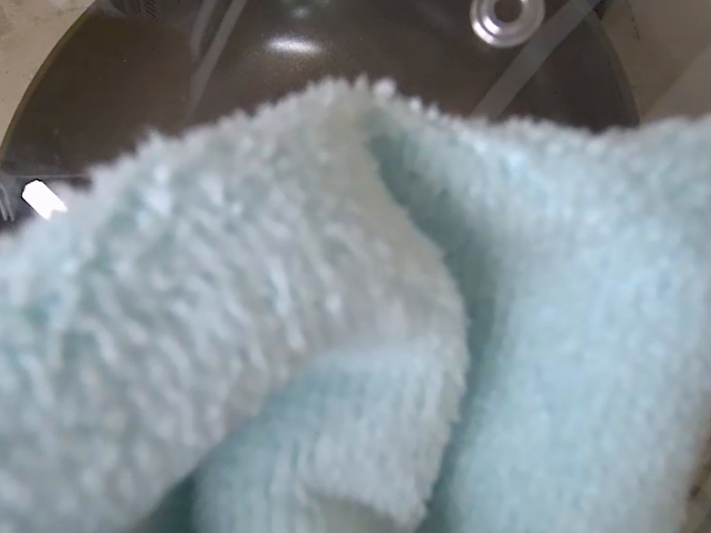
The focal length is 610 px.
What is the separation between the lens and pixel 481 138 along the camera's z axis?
70 millimetres

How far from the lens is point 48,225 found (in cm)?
5.1

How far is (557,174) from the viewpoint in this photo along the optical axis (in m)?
0.071

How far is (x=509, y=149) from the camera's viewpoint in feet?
0.230

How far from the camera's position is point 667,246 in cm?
7.2

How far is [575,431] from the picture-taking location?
0.243 feet

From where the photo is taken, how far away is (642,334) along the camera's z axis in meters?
0.072

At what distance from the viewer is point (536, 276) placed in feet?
0.238

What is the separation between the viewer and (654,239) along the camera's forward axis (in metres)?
0.072
